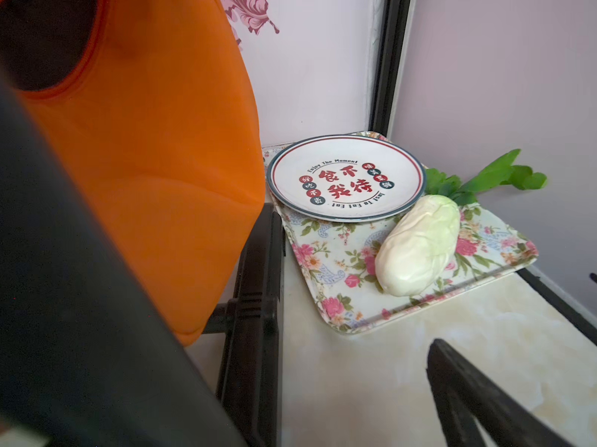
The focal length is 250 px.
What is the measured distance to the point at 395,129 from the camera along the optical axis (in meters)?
0.472

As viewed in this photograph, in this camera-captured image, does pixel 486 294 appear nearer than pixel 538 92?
Yes

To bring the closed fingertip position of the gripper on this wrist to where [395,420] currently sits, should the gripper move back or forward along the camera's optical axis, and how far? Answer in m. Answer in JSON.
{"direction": "forward", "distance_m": 0.066}

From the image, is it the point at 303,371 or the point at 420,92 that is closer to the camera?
the point at 303,371

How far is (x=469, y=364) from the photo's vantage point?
0.079 meters

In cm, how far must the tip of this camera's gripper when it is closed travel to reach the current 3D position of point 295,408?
10.1

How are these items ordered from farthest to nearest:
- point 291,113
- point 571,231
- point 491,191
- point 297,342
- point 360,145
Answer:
point 291,113
point 360,145
point 491,191
point 571,231
point 297,342

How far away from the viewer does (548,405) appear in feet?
0.515

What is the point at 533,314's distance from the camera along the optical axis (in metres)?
0.199

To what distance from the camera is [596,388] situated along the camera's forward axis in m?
0.162

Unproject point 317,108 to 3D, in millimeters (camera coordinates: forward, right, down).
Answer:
(490, 39, -214)

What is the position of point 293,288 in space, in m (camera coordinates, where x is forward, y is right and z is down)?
(0.225, -0.004, 0.053)

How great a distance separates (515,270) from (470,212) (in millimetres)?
80

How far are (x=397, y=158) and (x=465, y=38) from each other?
0.160m

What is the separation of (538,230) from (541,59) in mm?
163

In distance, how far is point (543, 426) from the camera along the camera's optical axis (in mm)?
59

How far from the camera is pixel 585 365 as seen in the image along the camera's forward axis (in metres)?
0.171

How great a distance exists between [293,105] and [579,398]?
48.4cm

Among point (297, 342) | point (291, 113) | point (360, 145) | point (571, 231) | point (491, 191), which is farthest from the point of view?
point (291, 113)

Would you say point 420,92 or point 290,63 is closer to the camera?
point 420,92

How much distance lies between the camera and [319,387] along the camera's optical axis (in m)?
0.178

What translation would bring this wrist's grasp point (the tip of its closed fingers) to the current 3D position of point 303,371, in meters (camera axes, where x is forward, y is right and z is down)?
(0.088, 0.001, 0.052)

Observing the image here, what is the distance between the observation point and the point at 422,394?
0.556ft

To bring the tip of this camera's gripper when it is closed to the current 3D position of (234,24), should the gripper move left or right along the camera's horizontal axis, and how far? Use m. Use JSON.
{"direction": "left", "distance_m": 0.102}

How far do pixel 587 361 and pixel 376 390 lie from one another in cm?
14.8

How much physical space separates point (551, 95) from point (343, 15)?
1.069 ft

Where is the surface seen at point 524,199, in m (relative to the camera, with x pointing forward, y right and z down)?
(0.272, 0.253, -0.025)
